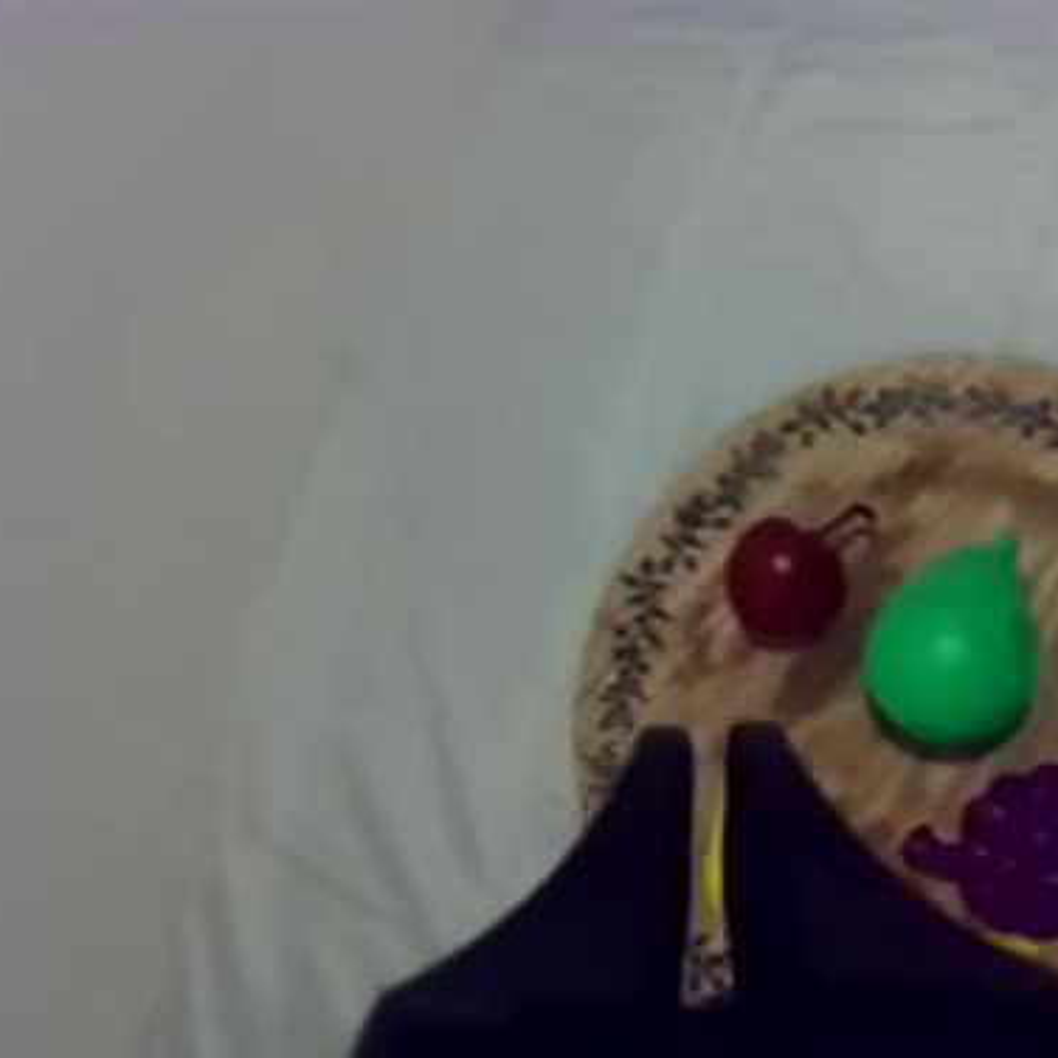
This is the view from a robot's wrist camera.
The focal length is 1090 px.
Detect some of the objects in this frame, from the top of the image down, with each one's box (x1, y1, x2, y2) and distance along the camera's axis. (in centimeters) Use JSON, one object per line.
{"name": "red toy cherry", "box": [726, 504, 875, 647], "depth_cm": 44.6}
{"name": "green toy pear", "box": [864, 535, 1038, 746], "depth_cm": 39.6}

